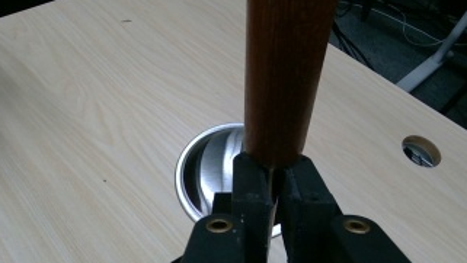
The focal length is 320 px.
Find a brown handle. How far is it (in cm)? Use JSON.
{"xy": [291, 7], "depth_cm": 6.5}
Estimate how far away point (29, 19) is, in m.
0.466
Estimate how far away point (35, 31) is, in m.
0.452
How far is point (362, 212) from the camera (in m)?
0.336
